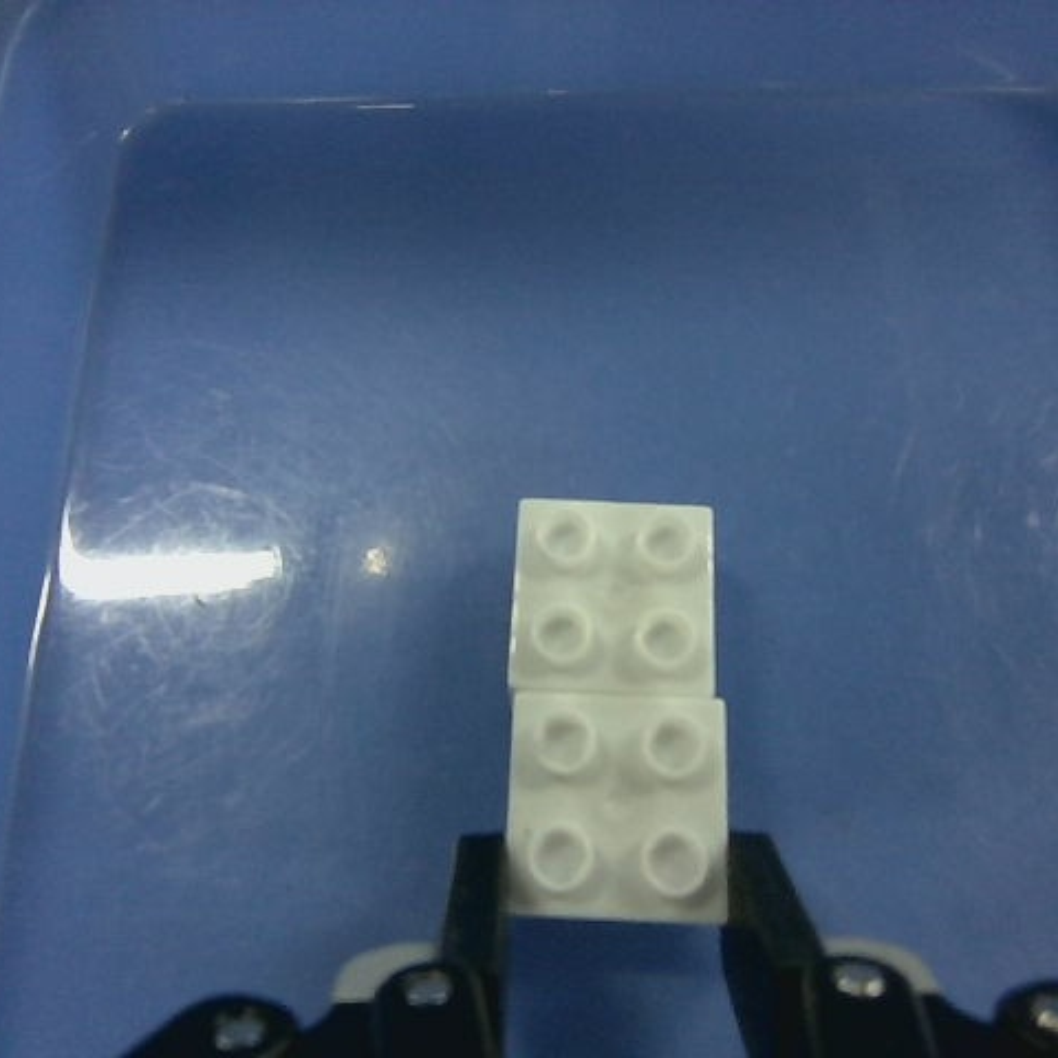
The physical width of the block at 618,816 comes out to 3.1 centimeters.
